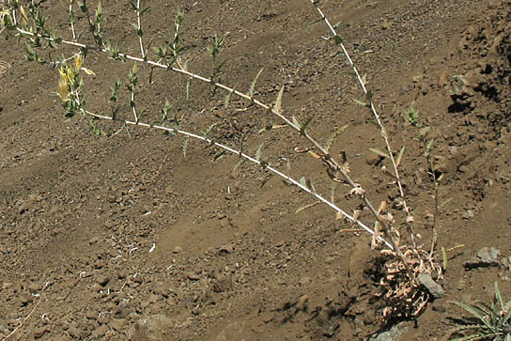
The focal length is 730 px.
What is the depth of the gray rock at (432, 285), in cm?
223.2
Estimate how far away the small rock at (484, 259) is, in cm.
230.5
